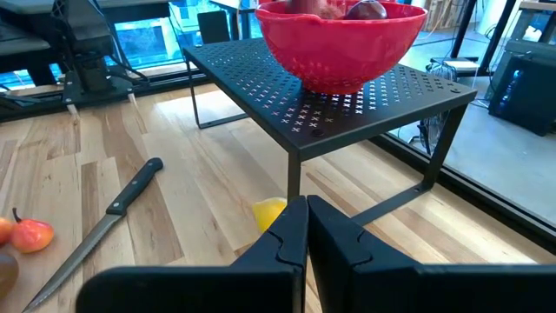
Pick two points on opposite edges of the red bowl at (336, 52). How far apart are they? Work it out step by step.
Physical size ≈ 11.5 cm
Opposite edges: (268, 47), (408, 48)
Size in pixels = √((408 - 268)² + (48 - 47)²) = 140 px
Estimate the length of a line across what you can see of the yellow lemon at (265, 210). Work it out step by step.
Physical size ≈ 3.4 cm
Opposite edges: (256, 222), (276, 197)
Size in pixels = √((276 - 256)² + (222 - 197)²) = 32 px
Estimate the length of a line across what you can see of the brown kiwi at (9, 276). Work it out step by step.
Physical size ≈ 3.0 cm
Opposite edges: (9, 255), (9, 291)
Size in pixels = 291 - 255 = 36 px
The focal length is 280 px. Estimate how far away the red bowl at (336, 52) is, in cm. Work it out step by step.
Depth = focal length · physical size / size in pixels = 280 · 11.5 / 140 = 23.0 cm
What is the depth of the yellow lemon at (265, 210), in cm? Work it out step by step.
Depth = focal length · physical size / size in pixels = 280 · 3.4 / 32 = 29.8 cm
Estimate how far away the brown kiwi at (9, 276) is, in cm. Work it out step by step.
Depth = focal length · physical size / size in pixels = 280 · 3.0 / 36 = 23.3 cm
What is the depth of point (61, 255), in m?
0.28
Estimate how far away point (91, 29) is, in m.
0.50
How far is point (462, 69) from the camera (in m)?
2.85
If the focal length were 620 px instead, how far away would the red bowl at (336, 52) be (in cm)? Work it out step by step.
Depth = focal length · physical size / size in pixels = 620 · 11.5 / 140 = 50.9 cm
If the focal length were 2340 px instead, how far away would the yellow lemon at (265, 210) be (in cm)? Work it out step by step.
Depth = focal length · physical size / size in pixels = 2340 · 3.4 / 32 = 248.6 cm
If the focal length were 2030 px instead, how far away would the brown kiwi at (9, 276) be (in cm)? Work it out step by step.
Depth = focal length · physical size / size in pixels = 2030 · 3.0 / 36 = 169.2 cm
